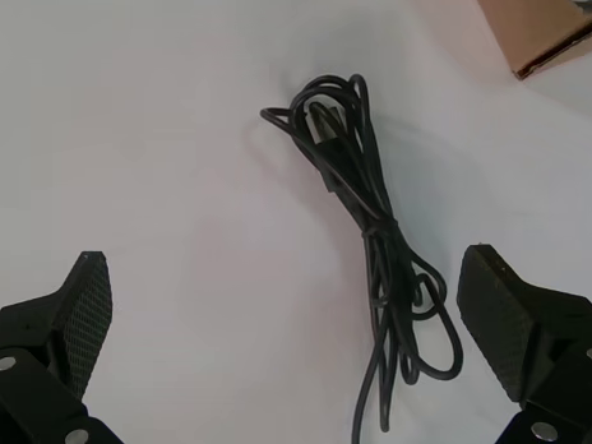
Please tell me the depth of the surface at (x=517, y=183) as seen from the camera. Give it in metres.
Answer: 0.241 metres
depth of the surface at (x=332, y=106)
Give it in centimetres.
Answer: 22.7 centimetres
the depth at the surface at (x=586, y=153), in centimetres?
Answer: 25.0 centimetres
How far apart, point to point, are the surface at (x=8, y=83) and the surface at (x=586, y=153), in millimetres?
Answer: 240 millimetres
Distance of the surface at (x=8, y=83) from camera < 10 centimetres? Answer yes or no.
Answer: no
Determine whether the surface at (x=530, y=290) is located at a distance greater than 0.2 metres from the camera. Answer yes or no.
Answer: no
